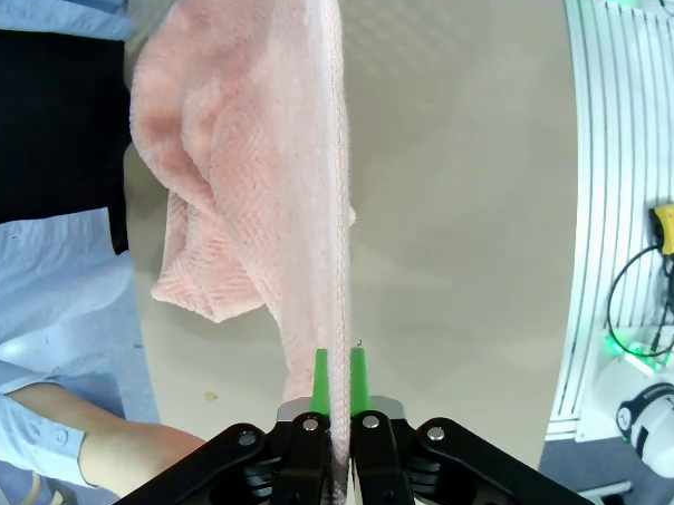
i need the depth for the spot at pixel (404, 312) 19.2 inches
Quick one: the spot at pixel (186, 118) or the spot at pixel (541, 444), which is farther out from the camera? the spot at pixel (541, 444)
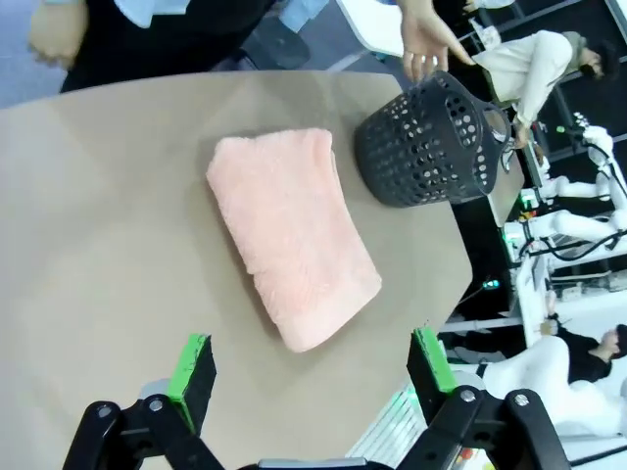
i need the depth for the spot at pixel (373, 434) 28.7 inches
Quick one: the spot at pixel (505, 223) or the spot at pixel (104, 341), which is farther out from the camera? the spot at pixel (505, 223)
